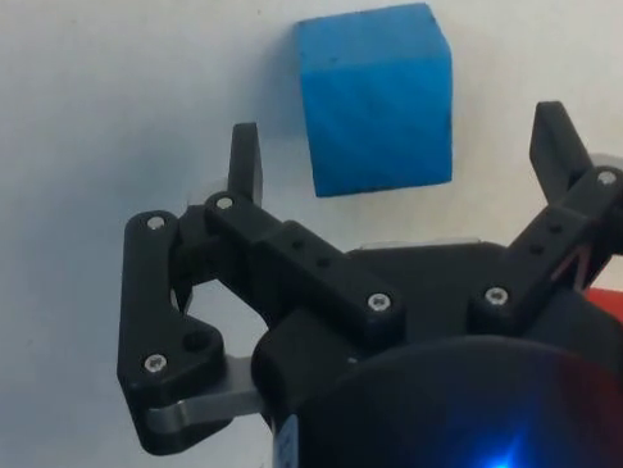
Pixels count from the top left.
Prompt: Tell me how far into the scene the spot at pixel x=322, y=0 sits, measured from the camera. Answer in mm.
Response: Approximately 294 millimeters

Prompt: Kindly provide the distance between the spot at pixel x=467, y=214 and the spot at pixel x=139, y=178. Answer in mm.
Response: Approximately 146 millimeters

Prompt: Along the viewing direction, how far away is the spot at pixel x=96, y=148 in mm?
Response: Approximately 326 millimeters

